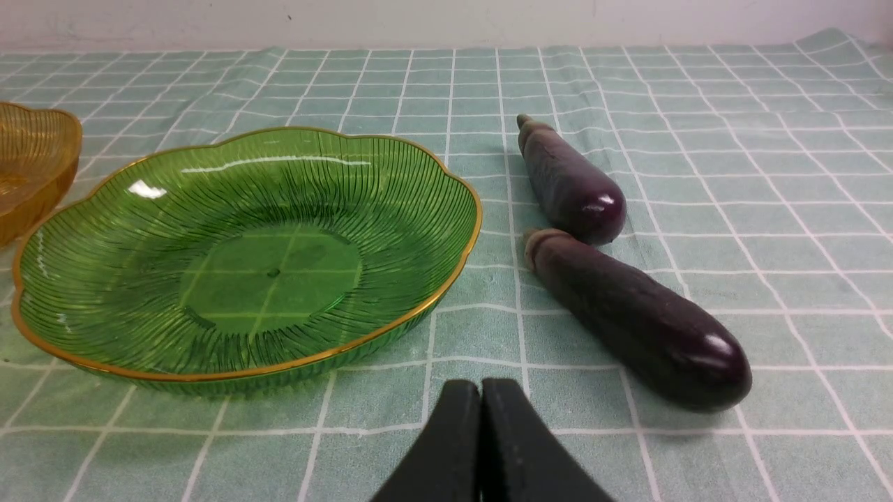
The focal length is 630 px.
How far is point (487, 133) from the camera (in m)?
0.55
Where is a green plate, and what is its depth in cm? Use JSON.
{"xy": [244, 259], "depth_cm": 40.3}
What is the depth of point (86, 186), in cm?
49.2
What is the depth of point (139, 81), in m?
0.70
